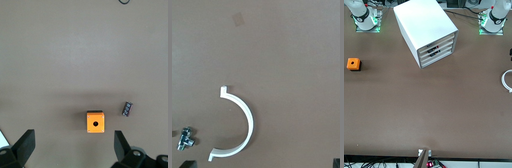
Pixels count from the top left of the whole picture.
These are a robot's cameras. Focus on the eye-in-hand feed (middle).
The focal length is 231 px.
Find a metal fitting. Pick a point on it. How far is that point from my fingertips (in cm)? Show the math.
Where the fingertips would meet: at (266, 165), depth ~ 16.4 cm
Metal fitting: at (187, 138), depth ~ 57.7 cm
Forward = object depth - fingertip depth = 57.7 - 16.4 = 41.3 cm
Right of the fingertips ~ -22.6 cm
Down from the fingertips ~ 8.9 cm
Straight-line distance = sqrt(forward**2 + right**2 + down**2) = sqrt(41.3**2 + (-22.6)**2 + 8.9**2) = 47.9 cm
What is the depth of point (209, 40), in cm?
56.0
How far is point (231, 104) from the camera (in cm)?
57.6
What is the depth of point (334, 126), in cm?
57.1
